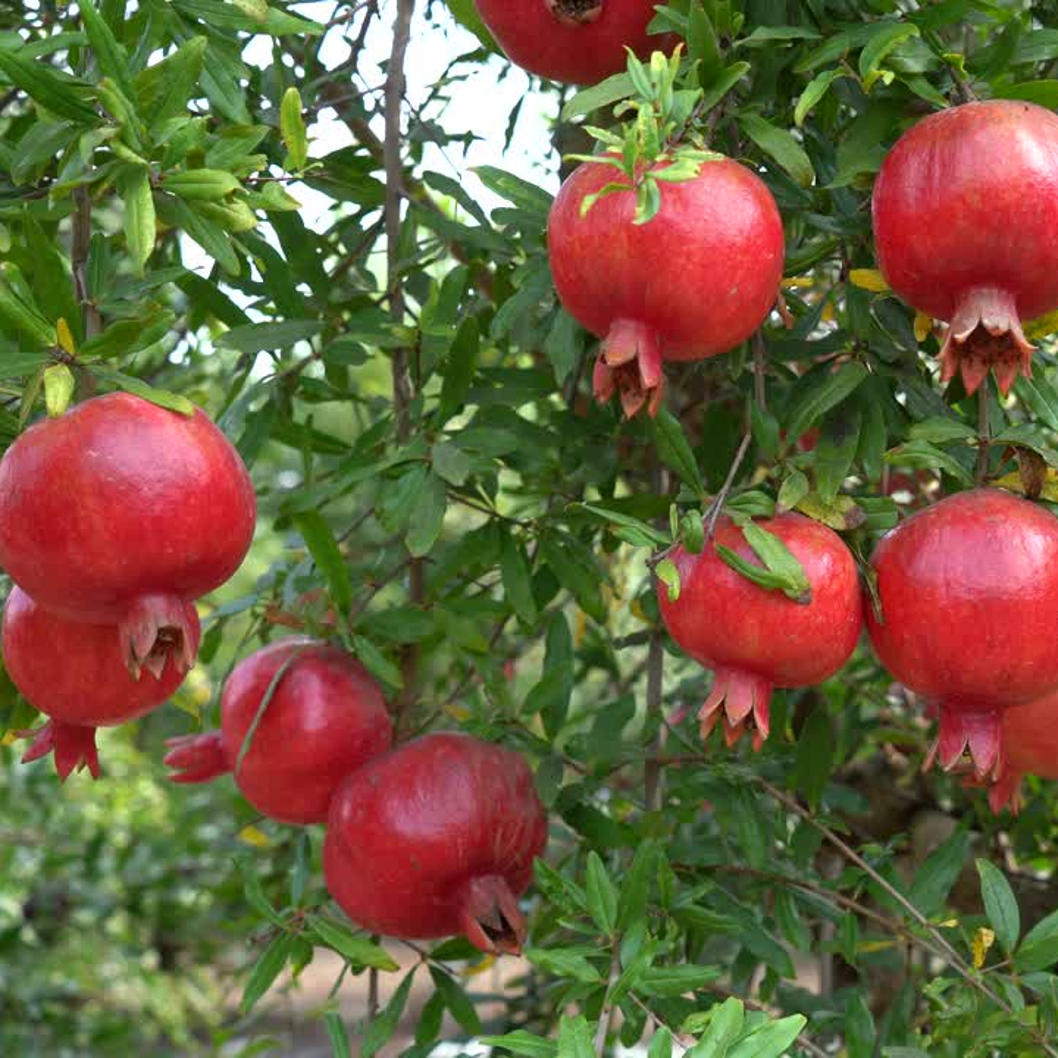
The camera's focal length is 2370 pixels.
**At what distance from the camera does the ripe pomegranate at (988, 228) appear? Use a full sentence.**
In this image, the depth of the ripe pomegranate at (988, 228) is roughly 82.5 cm.

